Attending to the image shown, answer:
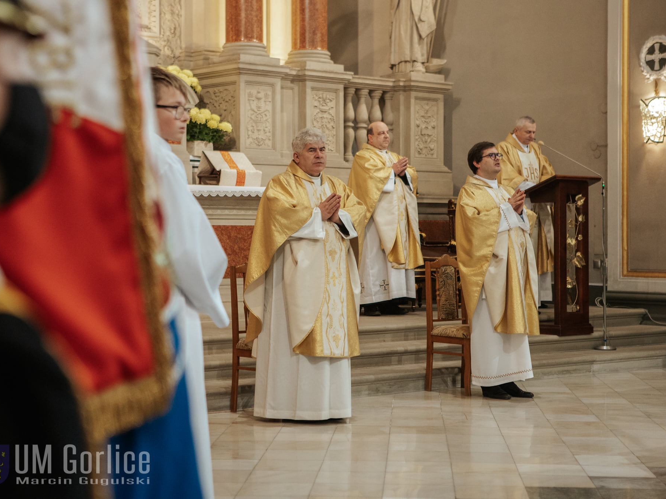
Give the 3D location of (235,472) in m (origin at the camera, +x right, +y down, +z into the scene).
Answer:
(-0.50, 1.13, 4.09)

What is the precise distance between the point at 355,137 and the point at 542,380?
432 centimetres

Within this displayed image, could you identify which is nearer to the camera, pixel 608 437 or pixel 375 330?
pixel 608 437

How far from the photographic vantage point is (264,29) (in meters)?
9.75

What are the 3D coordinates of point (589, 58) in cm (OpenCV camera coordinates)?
(308, -230, 967)

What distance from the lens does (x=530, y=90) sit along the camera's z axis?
10.3 m

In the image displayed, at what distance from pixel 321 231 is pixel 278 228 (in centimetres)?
28

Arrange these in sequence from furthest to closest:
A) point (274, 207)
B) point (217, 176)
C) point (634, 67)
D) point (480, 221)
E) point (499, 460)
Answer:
1. point (634, 67)
2. point (217, 176)
3. point (480, 221)
4. point (274, 207)
5. point (499, 460)

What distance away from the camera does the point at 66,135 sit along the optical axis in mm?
778

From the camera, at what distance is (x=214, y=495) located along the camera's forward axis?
3.71m

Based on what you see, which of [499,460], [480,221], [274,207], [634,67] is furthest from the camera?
[634,67]

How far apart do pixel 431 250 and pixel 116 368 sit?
27.6 feet

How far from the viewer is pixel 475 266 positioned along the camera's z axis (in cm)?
611

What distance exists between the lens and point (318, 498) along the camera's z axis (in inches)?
144

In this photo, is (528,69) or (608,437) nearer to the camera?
(608,437)

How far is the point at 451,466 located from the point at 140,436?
3.20 m

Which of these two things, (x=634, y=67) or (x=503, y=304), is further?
(x=634, y=67)

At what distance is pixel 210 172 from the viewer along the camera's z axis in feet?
25.3

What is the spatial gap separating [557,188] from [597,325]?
1623mm

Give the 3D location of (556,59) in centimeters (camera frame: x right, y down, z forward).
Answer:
(278, -236, 1002)

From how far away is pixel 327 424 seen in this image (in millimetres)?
5195

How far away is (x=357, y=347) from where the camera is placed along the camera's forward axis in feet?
17.4

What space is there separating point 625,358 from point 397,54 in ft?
15.8
